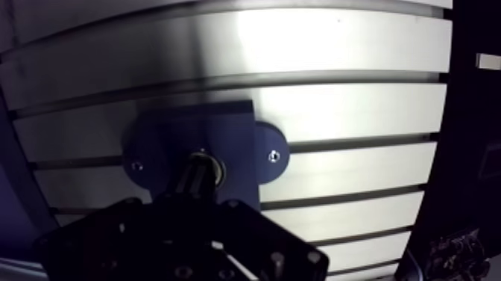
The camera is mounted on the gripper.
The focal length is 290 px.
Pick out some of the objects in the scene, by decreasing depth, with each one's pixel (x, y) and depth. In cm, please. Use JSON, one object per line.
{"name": "white rectangular block", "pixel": [321, 222], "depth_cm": 23.3}
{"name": "white rectangular block", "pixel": [312, 175], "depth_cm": 21.1}
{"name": "metal bolt", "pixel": [274, 155], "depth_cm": 19.5}
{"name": "metal bolt", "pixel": [138, 166], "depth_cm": 19.4}
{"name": "blue mounting block", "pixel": [249, 153], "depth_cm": 17.3}
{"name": "metal bolt", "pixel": [314, 256], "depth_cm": 9.4}

